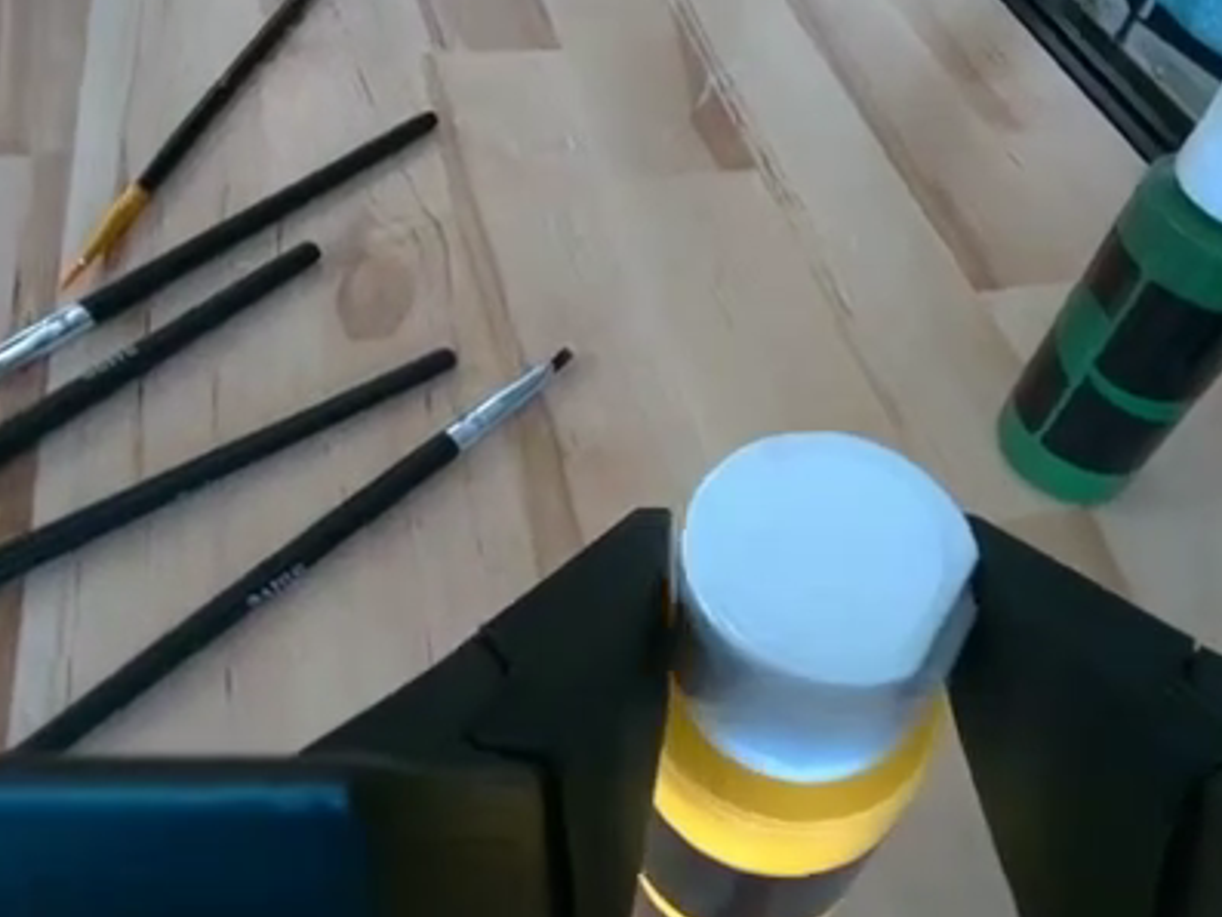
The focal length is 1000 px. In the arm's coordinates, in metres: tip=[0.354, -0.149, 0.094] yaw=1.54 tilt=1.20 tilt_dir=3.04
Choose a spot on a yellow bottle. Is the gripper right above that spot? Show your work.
Yellow bottle: at (786, 733)
Going straight down, the gripper lands at: (809, 575)
Offset right in the image: about -0.005 m
Offset up in the image: about -0.023 m
Image right, in the arm's axes = (cos(yaw), sin(yaw)) = (cos(1.54), sin(1.54)) = (0.031, 1.000)
Image up, in the arm's axes = (-sin(yaw), cos(yaw)) = (-1.000, 0.031)
Move = offset right * image right + offset up * image up = -0.005 * (0.031, 1.000) + (-0.023) * (-1.000, 0.031) = (0.023, -0.006) m
New position = tip + move = (0.354, -0.149) + (0.023, -0.006) = (0.377, -0.155) m
Distance to move = sqrt(0.023^2 + (-0.006)^2) = 0.024 m
Lined up (within 0.02 m)? 0.024 >= 0.02, so no
